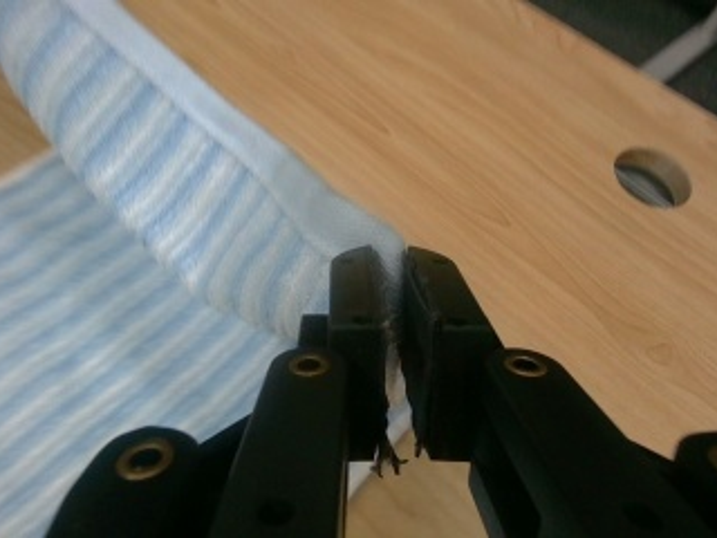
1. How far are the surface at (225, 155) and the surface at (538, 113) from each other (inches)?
About 10.6 inches.
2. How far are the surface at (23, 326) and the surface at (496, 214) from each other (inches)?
About 10.4 inches.
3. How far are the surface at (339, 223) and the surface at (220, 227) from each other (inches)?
About 1.6 inches.
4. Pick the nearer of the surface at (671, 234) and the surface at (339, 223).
The surface at (339, 223).
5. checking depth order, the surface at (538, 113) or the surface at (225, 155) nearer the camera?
The surface at (225, 155).
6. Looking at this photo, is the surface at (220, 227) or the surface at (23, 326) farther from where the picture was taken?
The surface at (23, 326).
